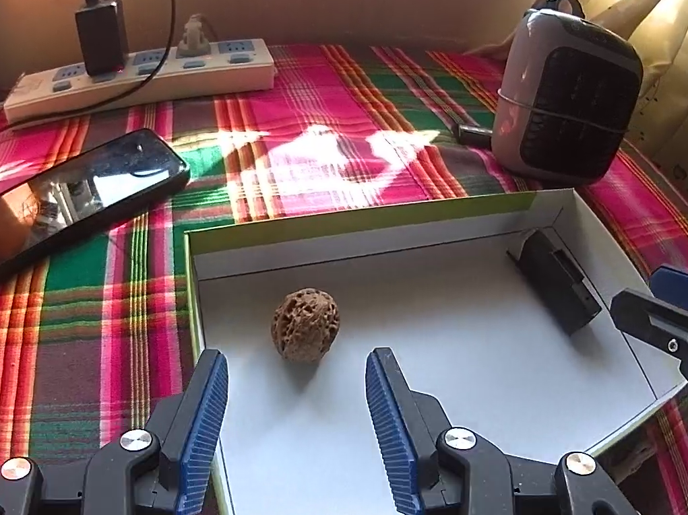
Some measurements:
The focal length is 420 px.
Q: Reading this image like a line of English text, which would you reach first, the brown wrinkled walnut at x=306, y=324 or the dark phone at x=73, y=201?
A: the dark phone
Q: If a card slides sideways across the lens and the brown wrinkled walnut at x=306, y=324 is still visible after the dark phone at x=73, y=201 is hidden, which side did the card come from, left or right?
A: left
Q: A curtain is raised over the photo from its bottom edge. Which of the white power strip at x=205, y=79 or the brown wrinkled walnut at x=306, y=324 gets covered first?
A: the brown wrinkled walnut
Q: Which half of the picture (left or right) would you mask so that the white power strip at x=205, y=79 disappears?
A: left
